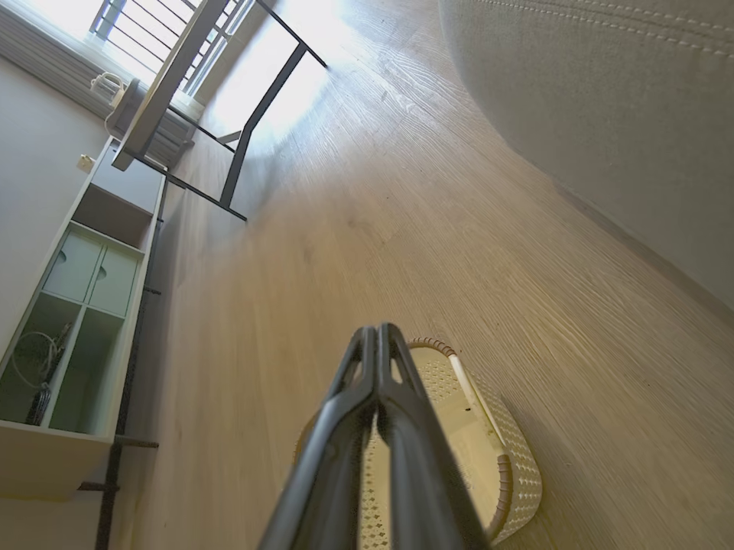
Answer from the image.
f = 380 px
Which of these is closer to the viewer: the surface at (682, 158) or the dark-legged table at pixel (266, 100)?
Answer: The surface at (682, 158)
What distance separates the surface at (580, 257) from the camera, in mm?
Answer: 500 mm
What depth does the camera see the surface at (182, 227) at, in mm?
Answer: 2129 mm
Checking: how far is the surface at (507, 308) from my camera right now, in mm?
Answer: 549 mm
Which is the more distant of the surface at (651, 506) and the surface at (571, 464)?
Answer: The surface at (571, 464)
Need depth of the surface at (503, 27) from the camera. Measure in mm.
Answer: 274 mm
